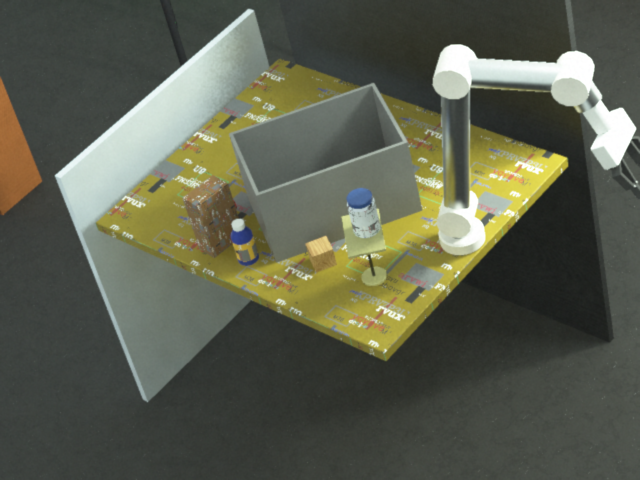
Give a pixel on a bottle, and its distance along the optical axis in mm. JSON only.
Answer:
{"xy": [244, 243], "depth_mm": 4321}

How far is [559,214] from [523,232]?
0.591 ft

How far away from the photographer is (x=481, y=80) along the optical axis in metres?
3.899

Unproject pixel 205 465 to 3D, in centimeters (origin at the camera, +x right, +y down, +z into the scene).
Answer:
(-31.1, 61.3, 489.1)

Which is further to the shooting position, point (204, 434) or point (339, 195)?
point (204, 434)

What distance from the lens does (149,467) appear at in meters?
4.927

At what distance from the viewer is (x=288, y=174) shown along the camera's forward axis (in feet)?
14.847

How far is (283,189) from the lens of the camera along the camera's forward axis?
4222 millimetres

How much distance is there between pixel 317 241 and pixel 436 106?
2.132ft

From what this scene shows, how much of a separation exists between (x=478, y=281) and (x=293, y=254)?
95.6 cm

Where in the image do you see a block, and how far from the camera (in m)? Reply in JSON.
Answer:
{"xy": [321, 254], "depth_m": 4.272}

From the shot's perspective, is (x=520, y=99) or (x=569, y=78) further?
(x=520, y=99)

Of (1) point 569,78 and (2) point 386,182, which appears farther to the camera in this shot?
(2) point 386,182

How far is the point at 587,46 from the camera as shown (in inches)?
232.37

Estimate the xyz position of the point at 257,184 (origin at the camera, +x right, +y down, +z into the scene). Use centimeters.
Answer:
(-15.7, -13.9, 451.6)

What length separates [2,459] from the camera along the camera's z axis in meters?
5.059

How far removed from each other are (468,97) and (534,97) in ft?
1.767

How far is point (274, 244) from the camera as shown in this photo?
4.318m

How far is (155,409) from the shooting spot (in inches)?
200.14
